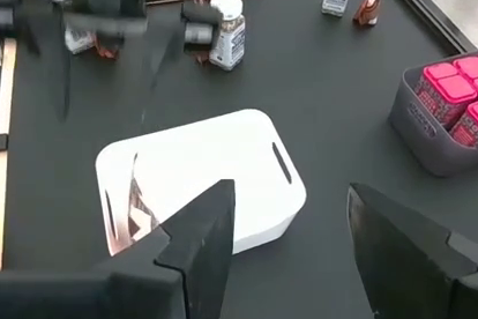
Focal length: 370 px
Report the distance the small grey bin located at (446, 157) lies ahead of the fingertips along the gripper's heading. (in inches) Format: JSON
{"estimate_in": 12.8}
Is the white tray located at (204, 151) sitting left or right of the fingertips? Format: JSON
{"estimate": "left"}
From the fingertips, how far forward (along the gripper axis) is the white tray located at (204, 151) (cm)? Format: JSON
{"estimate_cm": 28.5}
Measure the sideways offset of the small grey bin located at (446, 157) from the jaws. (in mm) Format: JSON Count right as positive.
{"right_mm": 220}
